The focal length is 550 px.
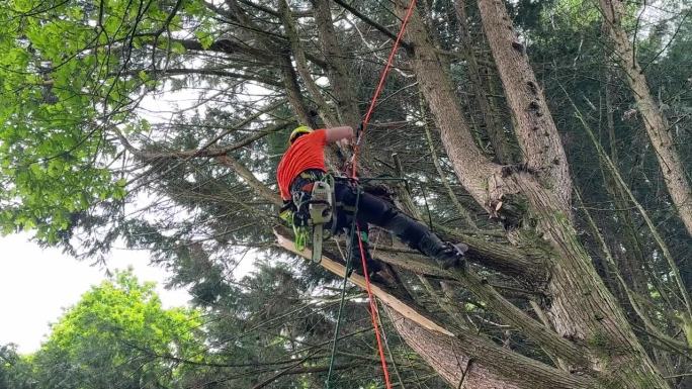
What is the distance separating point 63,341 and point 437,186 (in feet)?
56.1

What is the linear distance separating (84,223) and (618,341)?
6.63 m

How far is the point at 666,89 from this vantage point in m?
8.71

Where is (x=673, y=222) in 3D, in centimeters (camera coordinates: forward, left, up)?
(925, -547, -47)

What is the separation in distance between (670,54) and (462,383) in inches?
319

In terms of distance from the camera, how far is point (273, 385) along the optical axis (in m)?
7.13

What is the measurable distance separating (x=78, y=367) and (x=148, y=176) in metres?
6.39

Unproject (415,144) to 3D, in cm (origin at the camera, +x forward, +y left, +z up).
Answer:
(774, -97, 69)

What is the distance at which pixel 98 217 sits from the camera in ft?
24.3

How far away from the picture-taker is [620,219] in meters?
5.94

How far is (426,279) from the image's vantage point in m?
3.70

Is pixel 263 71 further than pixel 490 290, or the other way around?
pixel 263 71

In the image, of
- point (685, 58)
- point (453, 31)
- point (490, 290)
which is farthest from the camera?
point (685, 58)

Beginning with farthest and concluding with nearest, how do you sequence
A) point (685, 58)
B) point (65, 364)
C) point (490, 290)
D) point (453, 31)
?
1. point (65, 364)
2. point (685, 58)
3. point (453, 31)
4. point (490, 290)

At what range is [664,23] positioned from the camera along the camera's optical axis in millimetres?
8891

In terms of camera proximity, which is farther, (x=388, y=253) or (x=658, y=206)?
(x=658, y=206)

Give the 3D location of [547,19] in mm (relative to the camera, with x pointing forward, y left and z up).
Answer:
(8102, -2957, 2564)

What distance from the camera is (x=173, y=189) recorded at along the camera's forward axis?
6191 millimetres

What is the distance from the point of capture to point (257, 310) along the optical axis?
794 centimetres

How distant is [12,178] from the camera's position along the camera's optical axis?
4.22 meters

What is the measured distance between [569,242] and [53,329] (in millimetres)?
22792

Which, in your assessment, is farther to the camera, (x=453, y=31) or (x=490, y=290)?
(x=453, y=31)

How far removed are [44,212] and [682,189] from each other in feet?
20.7
